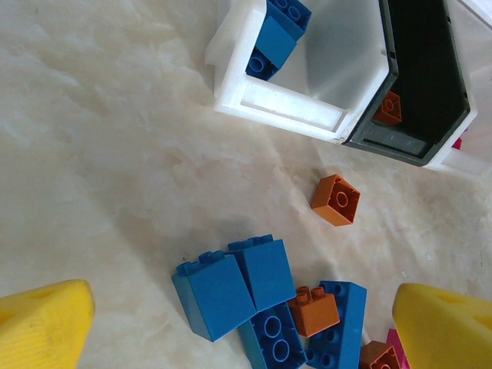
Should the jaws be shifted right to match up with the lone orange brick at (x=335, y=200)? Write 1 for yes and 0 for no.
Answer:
1
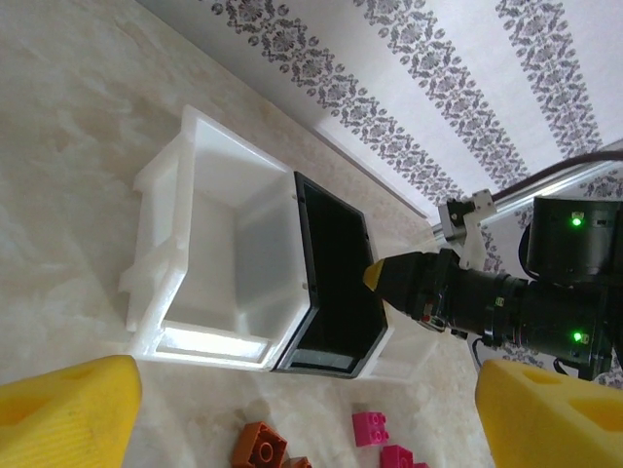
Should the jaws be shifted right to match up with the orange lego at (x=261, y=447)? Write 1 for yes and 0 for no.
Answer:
0
